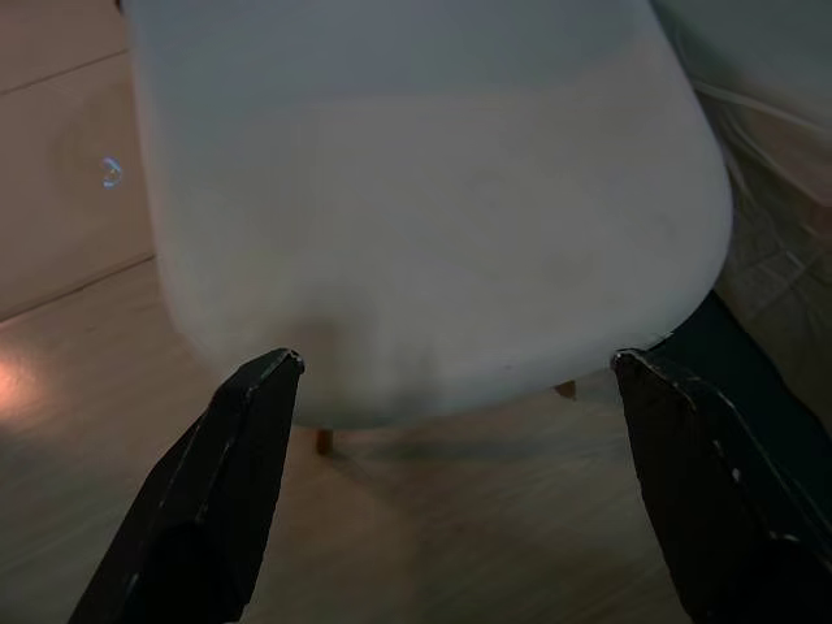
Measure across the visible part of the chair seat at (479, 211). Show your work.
Real size ≈ 43.7 cm
Edges: (152, 215), (729, 209)
Size in pixels = √((729 − 152)² + (215 − 209)²) = 577 px
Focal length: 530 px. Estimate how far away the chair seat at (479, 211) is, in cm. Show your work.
Distance from the camera = focal length × real size / size in pixels = 530 × 43.7 / 577 = 40.1 cm
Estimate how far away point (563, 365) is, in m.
0.375
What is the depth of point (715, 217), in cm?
39.4
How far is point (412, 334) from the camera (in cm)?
37.3
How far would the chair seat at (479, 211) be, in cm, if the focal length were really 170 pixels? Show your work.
Distance from the camera = focal length × real size / size in pixels = 170 × 43.7 / 577 = 12.9 cm
